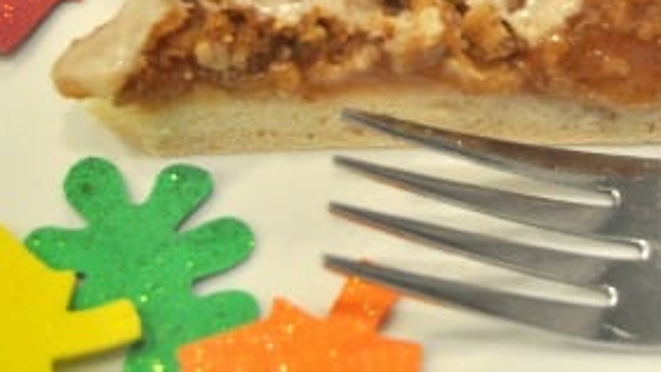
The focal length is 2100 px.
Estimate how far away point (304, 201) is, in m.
0.287
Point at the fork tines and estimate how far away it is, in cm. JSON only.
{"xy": [504, 208], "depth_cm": 27.4}
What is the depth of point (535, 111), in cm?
29.2
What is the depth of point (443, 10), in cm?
28.1
